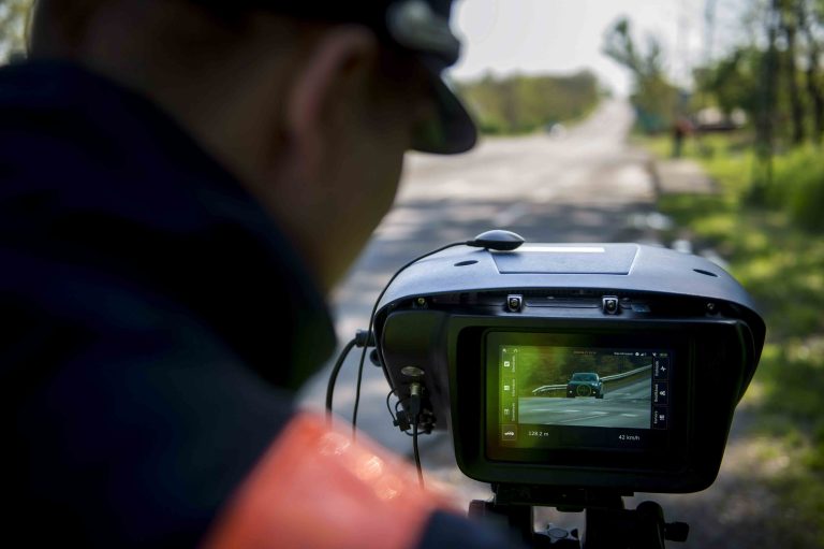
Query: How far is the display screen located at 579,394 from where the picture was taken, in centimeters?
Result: approximately 109.8 centimeters
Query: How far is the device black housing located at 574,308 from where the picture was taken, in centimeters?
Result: approximately 105.7 centimeters
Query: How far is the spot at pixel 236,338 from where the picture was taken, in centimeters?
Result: approximately 65.8 centimeters
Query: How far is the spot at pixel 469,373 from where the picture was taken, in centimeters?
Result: approximately 110.4 centimeters
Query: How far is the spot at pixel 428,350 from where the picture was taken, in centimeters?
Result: approximately 108.8 centimeters
